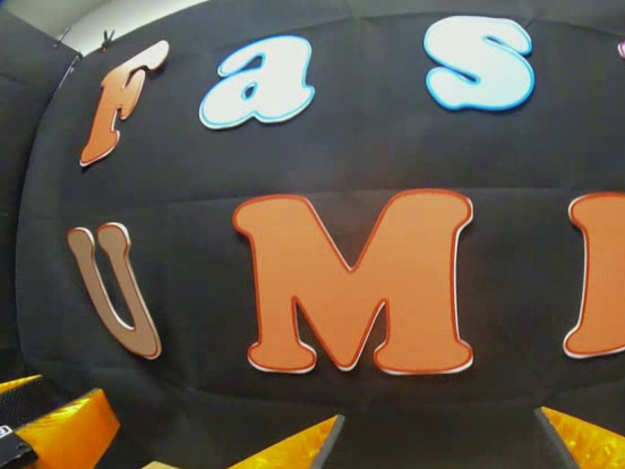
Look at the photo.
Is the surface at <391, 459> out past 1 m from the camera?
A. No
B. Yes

A

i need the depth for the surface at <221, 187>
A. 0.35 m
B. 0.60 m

B

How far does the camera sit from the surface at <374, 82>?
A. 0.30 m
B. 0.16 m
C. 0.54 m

C

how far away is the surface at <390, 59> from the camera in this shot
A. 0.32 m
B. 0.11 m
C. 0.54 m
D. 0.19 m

C

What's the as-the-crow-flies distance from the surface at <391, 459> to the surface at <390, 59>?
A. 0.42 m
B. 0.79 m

B

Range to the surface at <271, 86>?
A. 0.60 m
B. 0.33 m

A

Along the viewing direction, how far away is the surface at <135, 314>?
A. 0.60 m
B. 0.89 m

A

